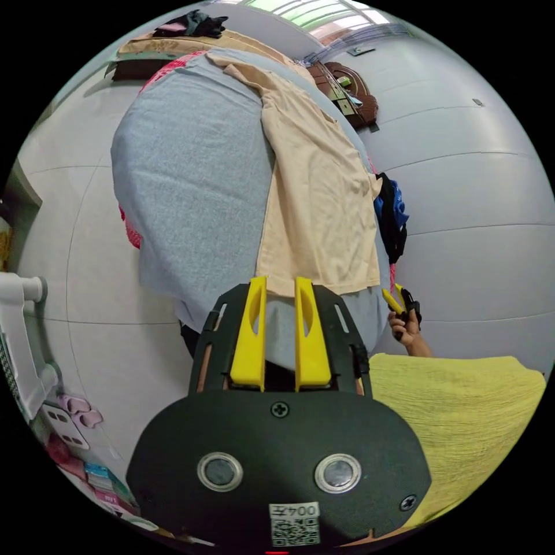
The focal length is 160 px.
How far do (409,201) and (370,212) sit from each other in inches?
33.00

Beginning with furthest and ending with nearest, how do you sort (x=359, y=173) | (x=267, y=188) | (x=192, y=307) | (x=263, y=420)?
1. (x=359, y=173)
2. (x=267, y=188)
3. (x=192, y=307)
4. (x=263, y=420)

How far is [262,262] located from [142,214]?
0.176 meters

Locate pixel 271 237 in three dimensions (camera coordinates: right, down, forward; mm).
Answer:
(-16, -75, 259)

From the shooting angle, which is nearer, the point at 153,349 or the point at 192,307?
the point at 192,307

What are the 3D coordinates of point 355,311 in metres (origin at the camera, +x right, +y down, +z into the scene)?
(0.231, 0.086, 0.476)

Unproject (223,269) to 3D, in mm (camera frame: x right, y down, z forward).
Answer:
(-76, -19, 206)

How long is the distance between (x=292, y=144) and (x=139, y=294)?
1119mm

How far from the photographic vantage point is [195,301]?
182 mm

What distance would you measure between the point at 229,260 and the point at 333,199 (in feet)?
1.218

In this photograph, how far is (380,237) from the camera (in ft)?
2.585

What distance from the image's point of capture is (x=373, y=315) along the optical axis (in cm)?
60.5

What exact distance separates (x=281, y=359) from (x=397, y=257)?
0.998m

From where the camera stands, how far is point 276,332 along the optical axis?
0.864 ft

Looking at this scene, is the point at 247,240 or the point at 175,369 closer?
the point at 247,240

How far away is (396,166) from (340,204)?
1.329 metres

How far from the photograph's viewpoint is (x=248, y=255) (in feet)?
0.764

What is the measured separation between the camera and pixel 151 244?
15.3cm

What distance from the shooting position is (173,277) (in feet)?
0.546

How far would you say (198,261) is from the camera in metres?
0.183

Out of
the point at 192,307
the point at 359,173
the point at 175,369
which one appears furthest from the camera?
the point at 175,369

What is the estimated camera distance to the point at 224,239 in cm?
20.7

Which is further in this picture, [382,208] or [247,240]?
[382,208]
